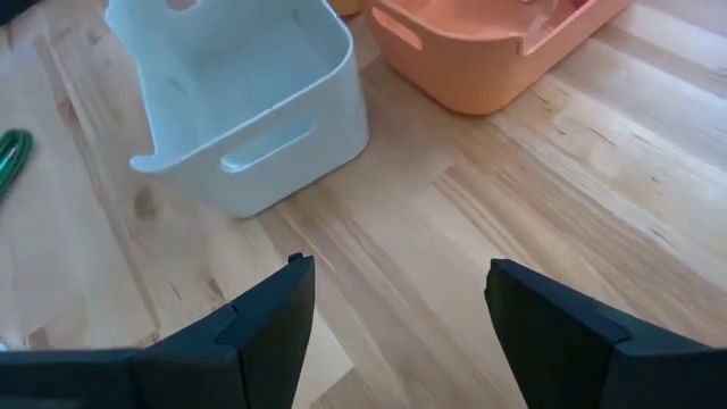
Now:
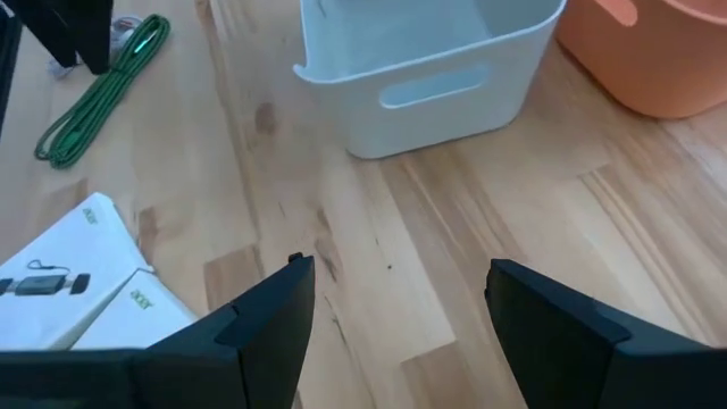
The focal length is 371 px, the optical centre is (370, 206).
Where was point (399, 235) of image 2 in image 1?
hidden
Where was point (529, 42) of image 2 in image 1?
[337, 84]
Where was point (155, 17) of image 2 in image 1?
[11, 133]
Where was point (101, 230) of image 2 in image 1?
out of view
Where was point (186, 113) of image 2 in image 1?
[65, 219]
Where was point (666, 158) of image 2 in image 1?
[496, 147]
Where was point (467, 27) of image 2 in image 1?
[313, 72]
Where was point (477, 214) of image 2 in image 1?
[352, 241]
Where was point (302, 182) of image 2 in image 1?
[190, 257]
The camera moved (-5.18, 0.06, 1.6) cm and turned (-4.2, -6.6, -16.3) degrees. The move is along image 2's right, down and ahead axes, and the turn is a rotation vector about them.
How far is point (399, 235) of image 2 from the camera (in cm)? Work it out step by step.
Match in image 1: hidden, so can't triangulate
Depth by eye ~ 22.4 cm
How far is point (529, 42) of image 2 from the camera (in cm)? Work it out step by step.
Match in image 1: (337, 84)
Lens distortion: small
Without the rotation = (337, 84) rotated by (4.2, 6.6, 16.3) degrees = (419, 55)
Disparity in x = 419 - 529 = -110 px
Pixels from centre = 419 - 370 = 49 px
Depth = (focal length * move right - pixels from centre * move ahead) / disparity = (371 * (-5.18) - 49 * 1.6) / (-110) = (-1921.78 - 78.4) / (-110) = -2000.18 / (-110) = 18.2 cm
